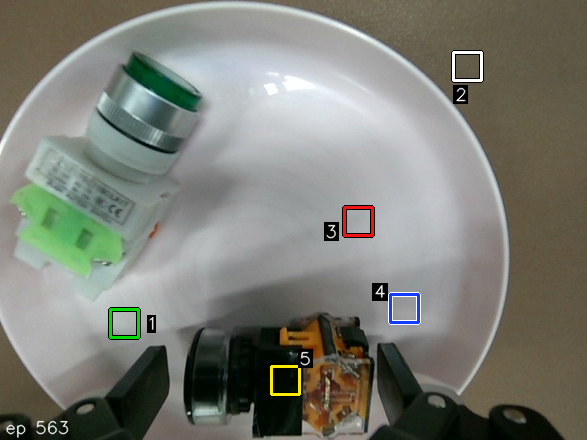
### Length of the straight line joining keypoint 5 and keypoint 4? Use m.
roughly 0.056 m

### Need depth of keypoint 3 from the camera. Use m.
roughly 0.135 m

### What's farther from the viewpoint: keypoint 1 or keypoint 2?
keypoint 1

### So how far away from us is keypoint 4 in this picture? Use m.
roughly 0.144 m

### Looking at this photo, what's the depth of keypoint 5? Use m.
roughly 0.126 m

